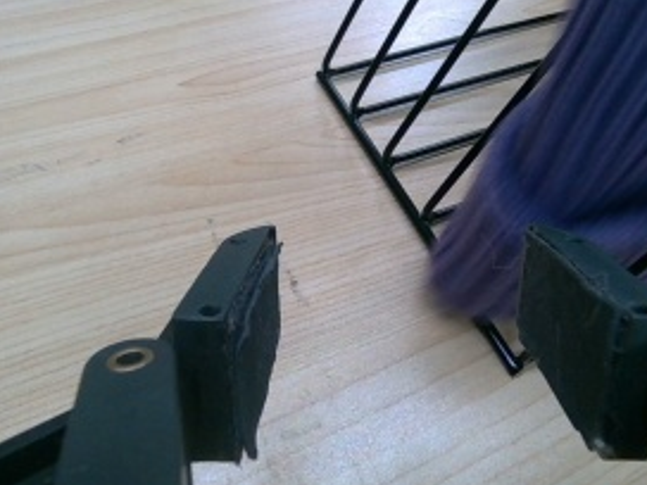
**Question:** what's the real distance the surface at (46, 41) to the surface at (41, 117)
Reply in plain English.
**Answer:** From the surface at (46, 41) to the surface at (41, 117) it is 5.4 cm.

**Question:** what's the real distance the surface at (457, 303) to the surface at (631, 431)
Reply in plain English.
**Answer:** From the surface at (457, 303) to the surface at (631, 431) it is 10.1 cm.

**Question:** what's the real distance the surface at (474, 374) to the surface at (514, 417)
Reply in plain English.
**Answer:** From the surface at (474, 374) to the surface at (514, 417) it is 1.8 cm.

